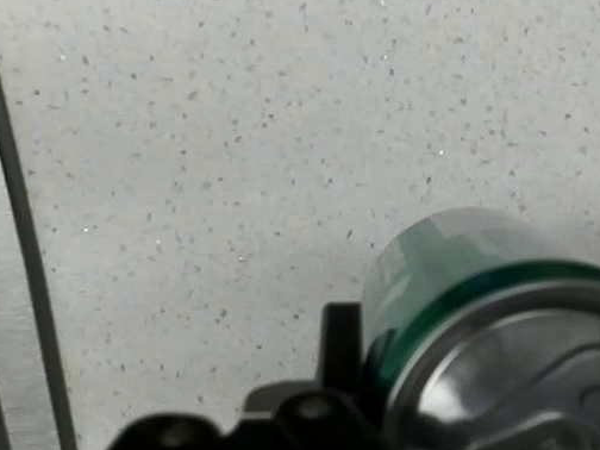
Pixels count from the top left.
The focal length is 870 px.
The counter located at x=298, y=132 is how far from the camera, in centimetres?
35.2
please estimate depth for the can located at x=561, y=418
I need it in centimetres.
13.5
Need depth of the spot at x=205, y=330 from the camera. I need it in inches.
14.8
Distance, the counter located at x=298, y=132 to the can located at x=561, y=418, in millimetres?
232
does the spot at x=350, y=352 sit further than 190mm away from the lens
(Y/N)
N
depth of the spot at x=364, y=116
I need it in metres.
0.349
